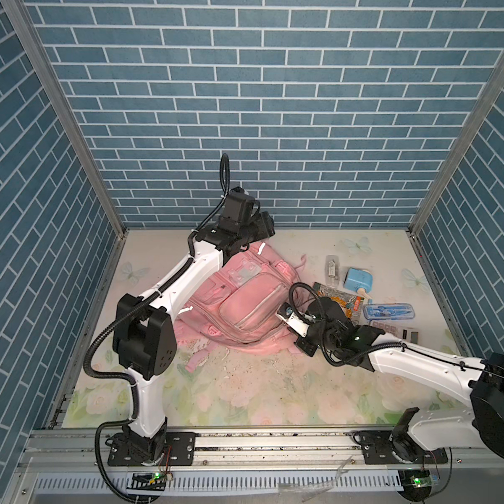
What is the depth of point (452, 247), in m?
1.051
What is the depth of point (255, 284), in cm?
101.5
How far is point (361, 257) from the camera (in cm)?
115.8
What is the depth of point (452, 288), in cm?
106.0
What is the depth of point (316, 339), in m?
0.723
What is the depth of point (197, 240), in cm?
62.9
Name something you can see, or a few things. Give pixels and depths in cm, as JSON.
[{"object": "clear plastic eraser case", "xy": [333, 262], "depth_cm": 111.6}, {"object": "blue pencil sharpener", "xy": [355, 279], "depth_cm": 102.5}, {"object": "blue geometry set case", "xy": [375, 311], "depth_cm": 99.1}]
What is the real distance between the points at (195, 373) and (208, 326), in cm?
13.6
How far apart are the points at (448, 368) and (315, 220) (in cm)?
83.3
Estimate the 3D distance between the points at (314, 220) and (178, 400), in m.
0.813
